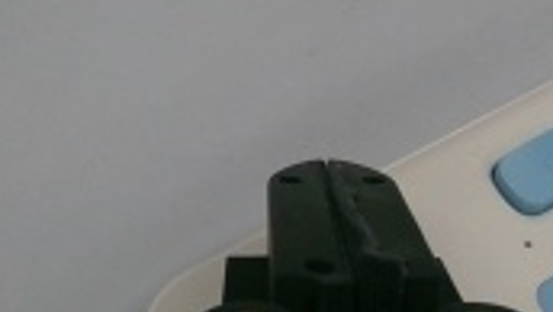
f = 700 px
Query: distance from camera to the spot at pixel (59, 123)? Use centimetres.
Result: Somewhere near 16.6 cm.
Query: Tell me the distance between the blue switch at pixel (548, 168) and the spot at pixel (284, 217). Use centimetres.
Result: Approximately 5.2 cm.
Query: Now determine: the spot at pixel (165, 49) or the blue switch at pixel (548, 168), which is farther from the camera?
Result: My answer is the spot at pixel (165, 49).
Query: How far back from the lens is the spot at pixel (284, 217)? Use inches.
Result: Somewhere near 3.6 in.
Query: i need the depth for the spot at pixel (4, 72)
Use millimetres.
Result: 176 mm, roughly.
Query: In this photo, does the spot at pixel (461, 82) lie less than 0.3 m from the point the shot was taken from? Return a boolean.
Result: True
